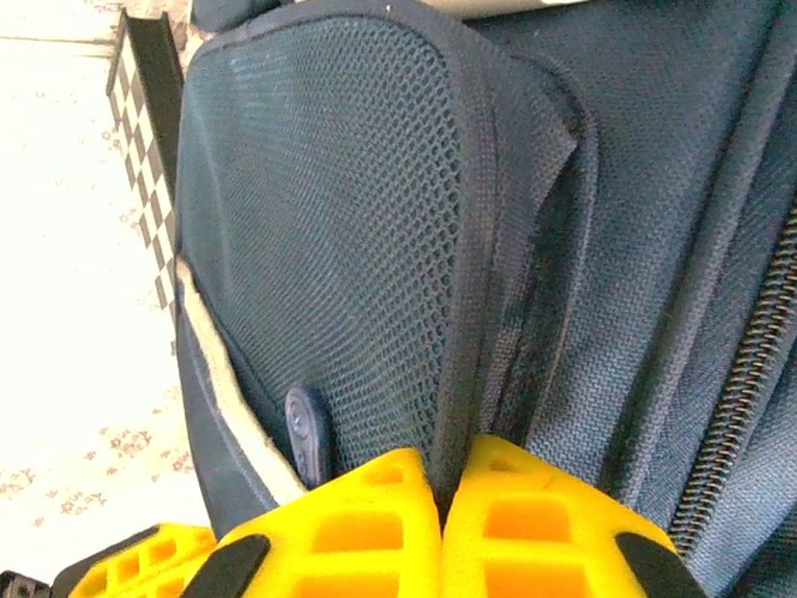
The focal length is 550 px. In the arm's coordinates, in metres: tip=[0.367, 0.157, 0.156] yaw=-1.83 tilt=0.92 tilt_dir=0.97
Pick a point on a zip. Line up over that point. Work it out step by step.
Zip: at (745, 392)
Spot straight below the gripper: (505, 442)
Error right in the image ≈ 0.028 m
Error up in the image ≈ 0.009 m
Image right, in the arm's axes = (cos(yaw), sin(yaw)) = (cos(-1.83), sin(-1.83)) = (-0.256, -0.967)
Image up, in the arm's axes = (-sin(yaw), cos(yaw)) = (0.967, -0.256)
Move = error right × image right + error up × image up = 0.028 × (-0.256, -0.967) + 0.009 × (0.967, -0.256) = (0.002, -0.029) m
New position = tip + move = (0.367, 0.157) + (0.002, -0.029) = (0.369, 0.128) m
Distance to move = √(0.002² + (-0.029)²) = 0.029 m
Lined up before the move (within 0.02 m)? 0.029 ≥ 0.02, so no
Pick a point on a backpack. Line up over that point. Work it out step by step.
Backpack: at (579, 233)
Spot straight below the gripper: (505, 442)
Error right in the image ≈ 0.005 m
Error up in the image ≈ 0.039 m
Image right, in the arm's axes = (cos(yaw), sin(yaw)) = (cos(-1.83), sin(-1.83)) = (-0.256, -0.967)
Image up, in the arm's axes = (-sin(yaw), cos(yaw)) = (0.967, -0.256)
Move = error right × image right + error up × image up = 0.005 × (-0.256, -0.967) + 0.039 × (0.967, -0.256) = (0.036, -0.015) m
New position = tip + move = (0.367, 0.157) + (0.036, -0.015) = (0.403, 0.142) m
Distance to move = √(0.036² + (-0.015)²) = 0.039 m
Lined up before the move (within 0.02 m)? 0.039 ≥ 0.02, so no
